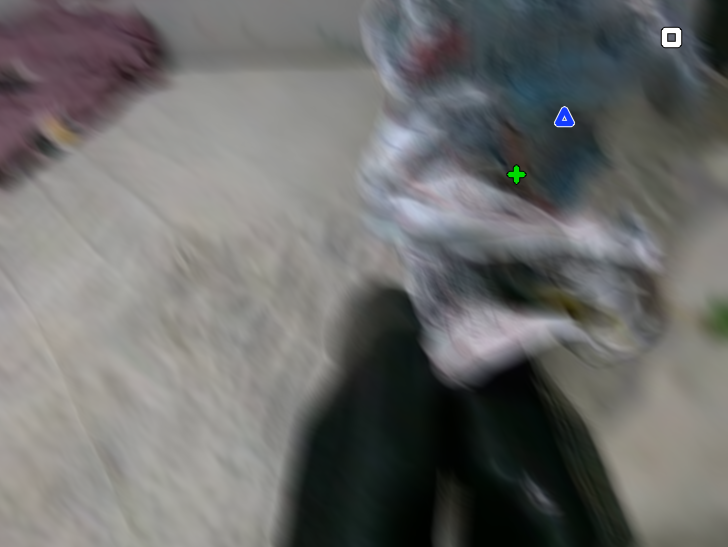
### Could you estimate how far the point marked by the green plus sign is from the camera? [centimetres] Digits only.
8.4

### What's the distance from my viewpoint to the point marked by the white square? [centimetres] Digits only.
7.9

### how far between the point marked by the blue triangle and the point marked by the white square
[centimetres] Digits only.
1.8

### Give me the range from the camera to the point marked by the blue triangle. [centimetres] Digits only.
8.5

